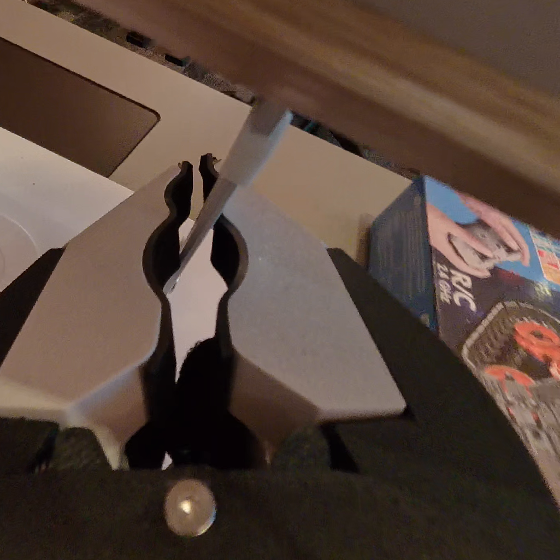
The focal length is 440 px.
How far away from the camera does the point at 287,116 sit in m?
0.066

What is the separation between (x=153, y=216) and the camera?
0.323 feet

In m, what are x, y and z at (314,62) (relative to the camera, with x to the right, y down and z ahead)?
(0.004, -0.025, 0.049)

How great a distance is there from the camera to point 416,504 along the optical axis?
2.33 inches

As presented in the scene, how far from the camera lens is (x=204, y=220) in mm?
101

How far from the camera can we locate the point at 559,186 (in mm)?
57

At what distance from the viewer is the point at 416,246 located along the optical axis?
0.266 meters

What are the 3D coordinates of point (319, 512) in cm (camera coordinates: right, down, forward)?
(0.3, 2.5, 5.6)

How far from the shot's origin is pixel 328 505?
5.7 centimetres

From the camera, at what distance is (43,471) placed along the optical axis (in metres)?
0.057

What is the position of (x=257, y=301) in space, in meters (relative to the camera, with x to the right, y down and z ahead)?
(-0.005, 0.003, 0.083)

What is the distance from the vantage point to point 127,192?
0.710ft
